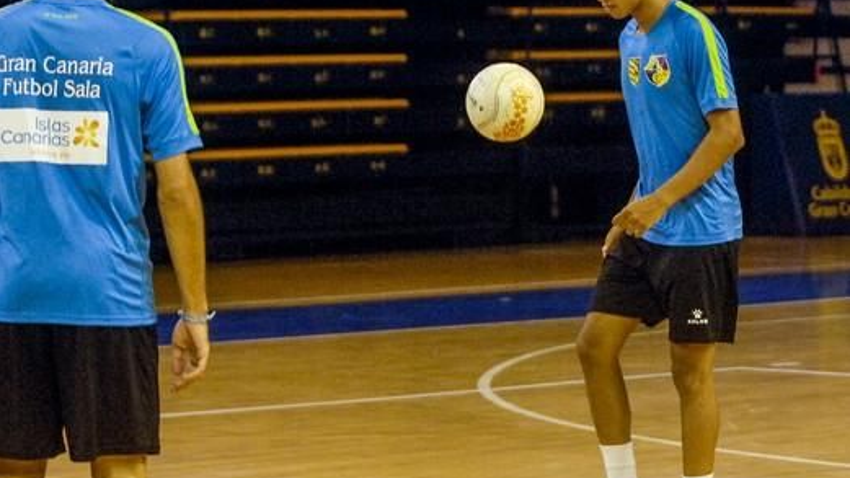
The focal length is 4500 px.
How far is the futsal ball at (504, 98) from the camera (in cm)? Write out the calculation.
Edges: (504, 62), (504, 143)
Real size ~ 30.1 cm
Apparent size = 143 - 62 = 81 px
Depth = focal length * real size / apparent size = 4500 * 30.1 / 81 = 1672.2 cm
